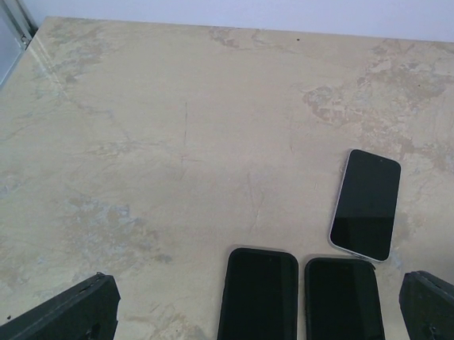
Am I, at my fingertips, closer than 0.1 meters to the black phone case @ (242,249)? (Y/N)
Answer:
N.
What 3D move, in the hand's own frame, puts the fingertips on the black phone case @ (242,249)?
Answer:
Left: 0.017 meters, down: 0.141 meters and forward: 0.201 meters.
